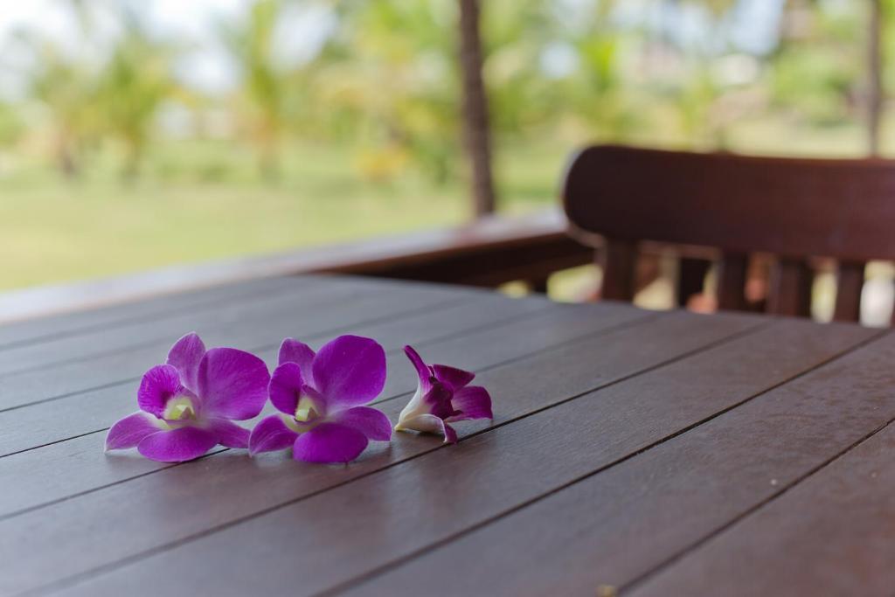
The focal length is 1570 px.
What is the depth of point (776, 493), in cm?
51.7
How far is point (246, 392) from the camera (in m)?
0.557
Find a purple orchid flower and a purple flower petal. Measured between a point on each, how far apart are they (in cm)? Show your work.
Purple orchid flower: at (193, 402), depth ≈ 55.5 cm
Purple flower petal: at (177, 444), depth ≈ 55.4 cm
Gap across the image ≈ 1.6 cm
Depth gap = 55.5 - 55.4 = 0.1 cm
Total distance = sqrt(gap across the image^2 + depth gap^2) = sqrt(1.6^2 + 0.1^2) = 1.6 cm
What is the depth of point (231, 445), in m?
0.555
